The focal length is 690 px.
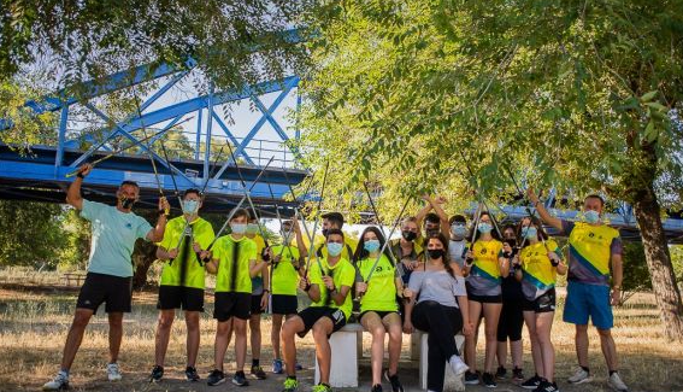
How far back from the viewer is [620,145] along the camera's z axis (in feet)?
16.1

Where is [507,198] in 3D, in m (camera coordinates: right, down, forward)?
(3.11, 0.05, 12.99)

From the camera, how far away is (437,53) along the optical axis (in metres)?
6.06

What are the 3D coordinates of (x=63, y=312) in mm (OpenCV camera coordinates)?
(-6314, 2651, 15639)

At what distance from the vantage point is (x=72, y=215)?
3497cm

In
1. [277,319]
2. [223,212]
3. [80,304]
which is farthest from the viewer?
[223,212]

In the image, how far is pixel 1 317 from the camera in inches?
528

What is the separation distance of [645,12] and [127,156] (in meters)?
22.0

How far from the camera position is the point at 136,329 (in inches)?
466

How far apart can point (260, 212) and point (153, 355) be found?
19.8 m

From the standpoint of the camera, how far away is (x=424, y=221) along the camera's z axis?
25.8 feet

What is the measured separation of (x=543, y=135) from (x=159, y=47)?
370 cm

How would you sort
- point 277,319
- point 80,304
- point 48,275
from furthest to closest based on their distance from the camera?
point 48,275 → point 277,319 → point 80,304

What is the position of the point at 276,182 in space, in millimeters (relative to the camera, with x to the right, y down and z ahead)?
(-2689, -547, 28628)

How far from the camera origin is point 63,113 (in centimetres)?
1934

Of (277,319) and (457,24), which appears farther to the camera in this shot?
(277,319)

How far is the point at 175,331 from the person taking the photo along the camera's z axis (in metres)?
11.8

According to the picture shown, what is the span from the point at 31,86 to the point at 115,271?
3957 millimetres

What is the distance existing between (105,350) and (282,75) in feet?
13.7

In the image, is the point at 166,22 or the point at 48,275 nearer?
the point at 166,22

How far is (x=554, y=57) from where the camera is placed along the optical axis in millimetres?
5722

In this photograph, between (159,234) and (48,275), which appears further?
(48,275)

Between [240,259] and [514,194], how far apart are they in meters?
6.56
